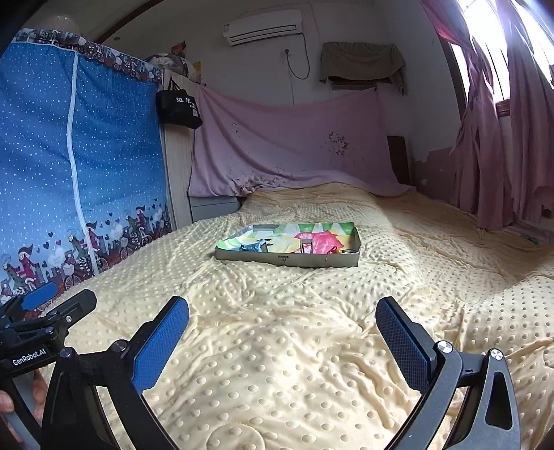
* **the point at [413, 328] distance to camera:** 7 centimeters
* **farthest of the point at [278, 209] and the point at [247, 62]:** the point at [247, 62]
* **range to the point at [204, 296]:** 38 centimeters
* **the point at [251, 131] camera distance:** 189 centimeters
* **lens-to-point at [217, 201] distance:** 170 centimeters
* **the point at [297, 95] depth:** 184 centimeters
